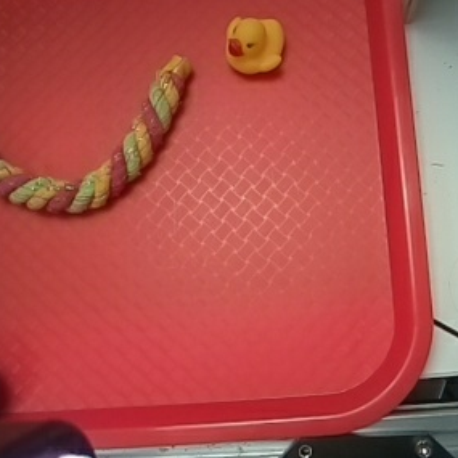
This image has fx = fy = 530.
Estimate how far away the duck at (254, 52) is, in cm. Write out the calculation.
Actual size: about 2.8 cm
Endpoints: (254, 18), (254, 73)
Size in the image = 73 - 18 = 55 px
Depth = focal length * actual size / size in the image = 530 * 2.8 / 55 = 27.0 cm
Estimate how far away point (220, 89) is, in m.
0.292
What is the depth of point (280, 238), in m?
0.284
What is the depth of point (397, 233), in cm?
27.6
